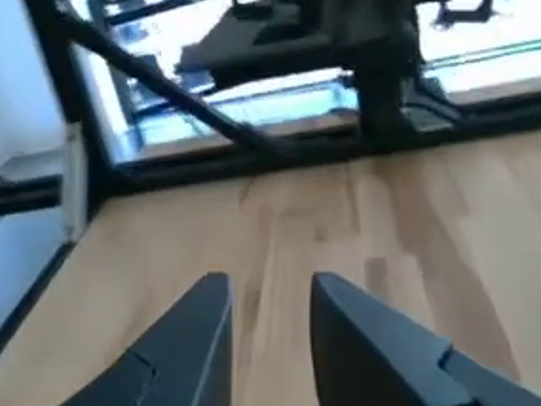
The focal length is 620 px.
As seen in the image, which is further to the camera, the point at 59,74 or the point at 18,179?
the point at 18,179

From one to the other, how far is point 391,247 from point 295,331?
0.134m

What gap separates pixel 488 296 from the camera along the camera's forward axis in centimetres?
47.2

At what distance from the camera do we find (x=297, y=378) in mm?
431

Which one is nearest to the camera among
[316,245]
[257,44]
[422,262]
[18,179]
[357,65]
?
[422,262]

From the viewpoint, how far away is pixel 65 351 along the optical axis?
510 millimetres

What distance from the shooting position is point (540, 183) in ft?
2.013

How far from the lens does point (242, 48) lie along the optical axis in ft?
3.832

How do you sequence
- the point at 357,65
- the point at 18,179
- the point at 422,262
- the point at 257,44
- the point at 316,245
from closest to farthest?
the point at 422,262, the point at 316,245, the point at 357,65, the point at 18,179, the point at 257,44

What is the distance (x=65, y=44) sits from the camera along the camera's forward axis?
71.0 cm

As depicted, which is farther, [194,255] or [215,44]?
[215,44]

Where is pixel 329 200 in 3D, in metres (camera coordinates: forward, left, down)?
(0.670, -0.061, -0.003)

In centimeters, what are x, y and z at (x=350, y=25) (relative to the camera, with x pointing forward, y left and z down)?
(39.2, -4.9, -11.2)

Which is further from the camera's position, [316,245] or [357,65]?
[357,65]

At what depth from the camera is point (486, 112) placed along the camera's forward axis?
749 mm

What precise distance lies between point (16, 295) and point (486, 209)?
46.6 cm

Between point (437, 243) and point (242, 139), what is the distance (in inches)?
12.10

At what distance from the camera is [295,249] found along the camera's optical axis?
0.591 metres

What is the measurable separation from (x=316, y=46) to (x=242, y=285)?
0.661m

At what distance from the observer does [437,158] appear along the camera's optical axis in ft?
2.334

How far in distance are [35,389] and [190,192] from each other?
349mm

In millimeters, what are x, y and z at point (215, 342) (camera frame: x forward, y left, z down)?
(79, 7, 18)

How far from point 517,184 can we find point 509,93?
0.748 ft
